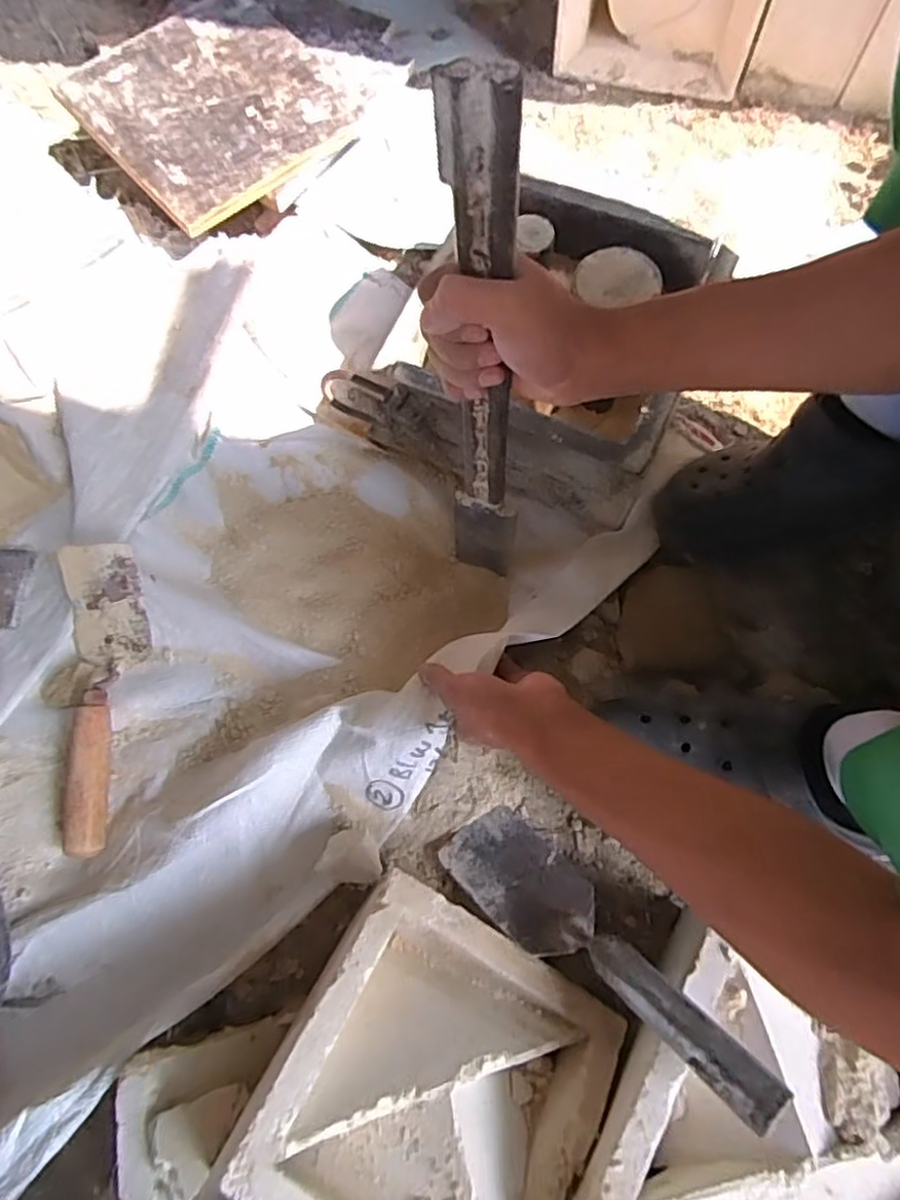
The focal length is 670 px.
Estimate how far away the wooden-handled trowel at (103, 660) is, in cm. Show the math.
Endpoints: (95, 544), (95, 856)
Physical size: about 27.0 cm
Size in the image = 856 - 544 = 312 px
Distance = focal length * physical size / size in the image = 670 * 27.0 / 312 = 58.0 cm
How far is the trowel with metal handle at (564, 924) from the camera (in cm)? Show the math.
Endpoints: (458, 829), (780, 1115)
Physical size: about 29.7 cm
Size in the image = sqrt((780 - 458)^2 + (1115 - 829)^2) = 431 px
Distance = focal length * physical size / size in the image = 670 * 29.7 / 431 = 46.2 cm
